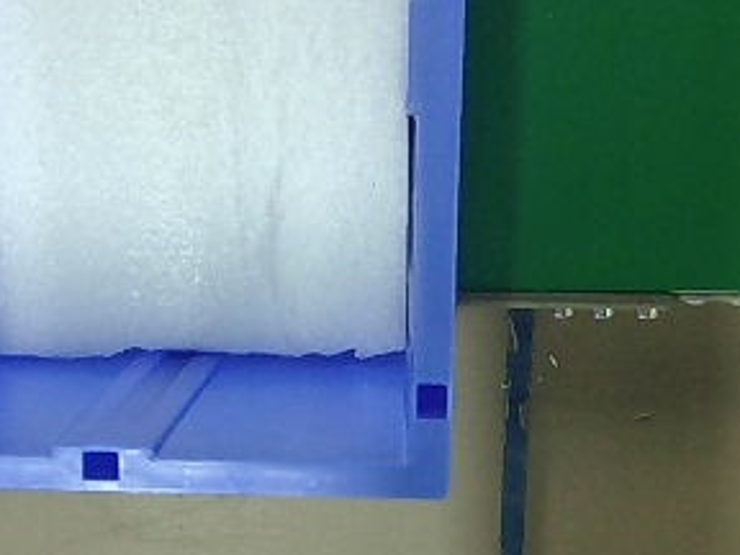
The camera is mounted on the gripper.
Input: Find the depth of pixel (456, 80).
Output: About 32.2 centimetres
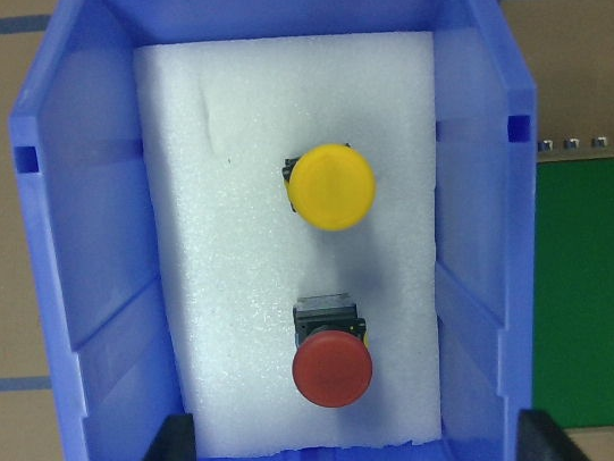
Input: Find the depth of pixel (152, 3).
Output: About 27.2 centimetres
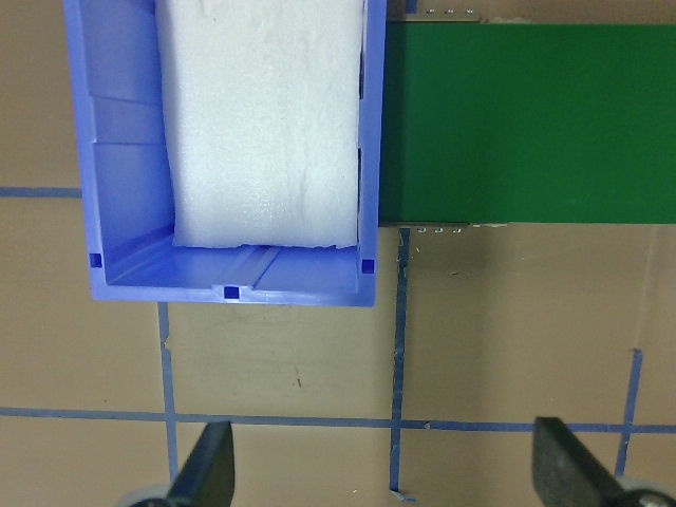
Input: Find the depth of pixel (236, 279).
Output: About 36.1 centimetres
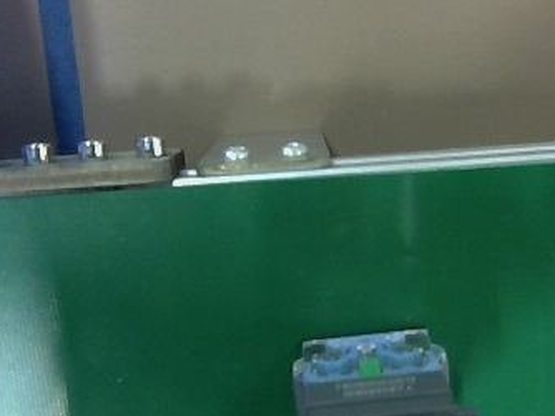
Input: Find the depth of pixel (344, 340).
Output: About 19.8 centimetres
